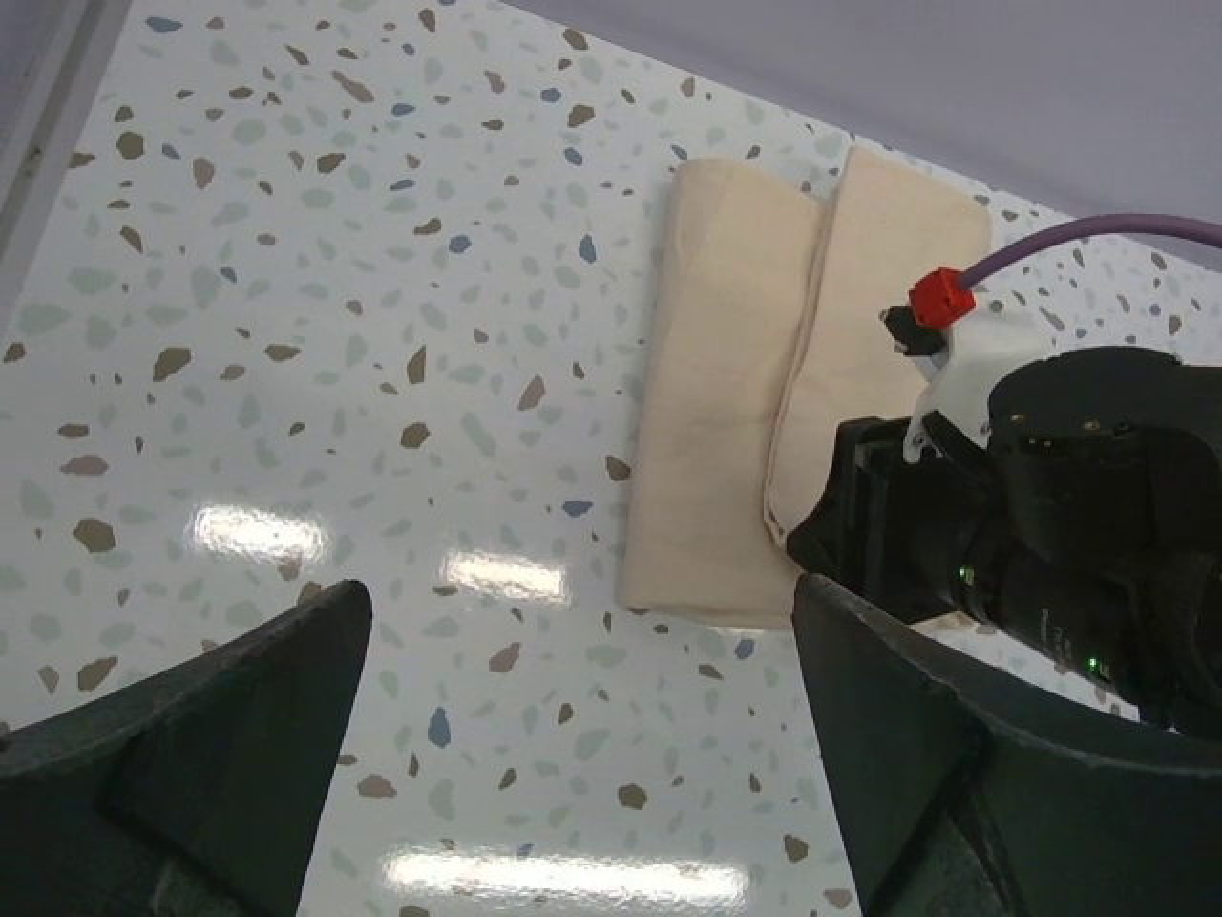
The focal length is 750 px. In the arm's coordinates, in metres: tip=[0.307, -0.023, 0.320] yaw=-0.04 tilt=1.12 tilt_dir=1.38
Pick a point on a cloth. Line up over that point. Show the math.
Cloth: at (774, 291)
Spot straight below the gripper: (440, 634)
Gap right in the image: about 0.205 m
Gap up in the image: about 0.228 m
Image right, in the arm's axes = (cos(yaw), sin(yaw)) = (cos(-0.04), sin(-0.04)) = (0.999, -0.040)
Image up, in the arm's axes = (-sin(yaw), cos(yaw)) = (0.040, 0.999)
Move = gap right * image right + gap up * image up = 0.205 * (0.999, -0.040) + 0.228 * (0.040, 0.999) = (0.214, 0.220) m
Goal = tip + move = (0.307, -0.023) + (0.214, 0.220) = (0.521, 0.197) m
Distance to move = sqrt(0.214^2 + 0.220^2) = 0.307 m
Lined up before moving (within 0.02 m)? 0.307 >= 0.02, so no
